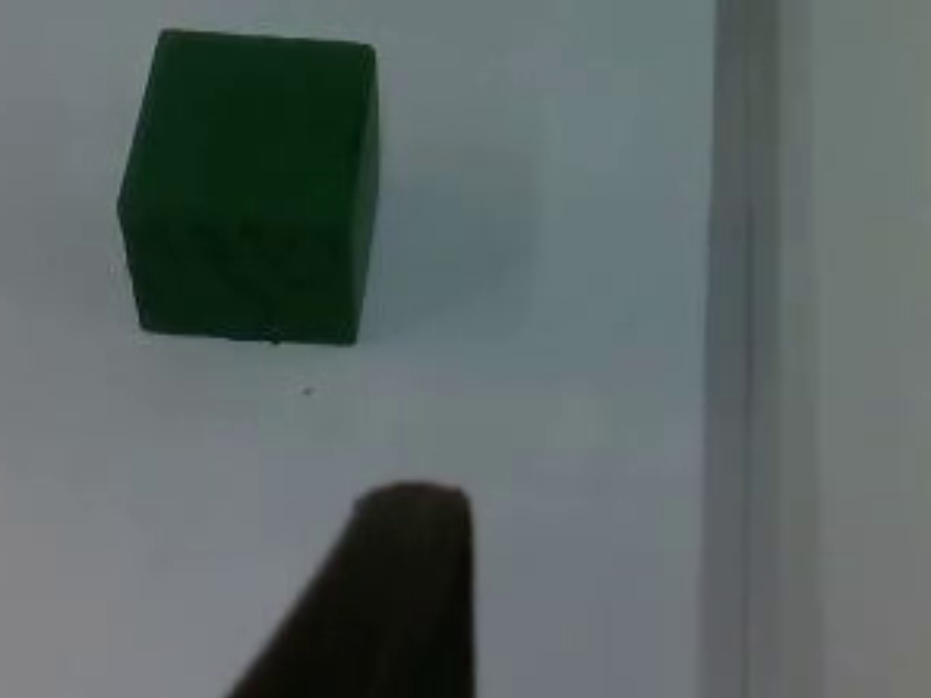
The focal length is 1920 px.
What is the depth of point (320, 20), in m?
0.499
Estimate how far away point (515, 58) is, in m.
0.492
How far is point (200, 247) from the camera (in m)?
0.403
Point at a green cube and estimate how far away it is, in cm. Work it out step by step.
Pixel: (254, 187)
Opposite edges: (238, 340), (258, 35)
Size in the image = √((258 - 238)² + (340 - 35)²) = 306 px
Physical size ≈ 6.9 cm
Distance = focal length · physical size / size in the image = 1920 · 6.9 / 306 = 43.3 cm
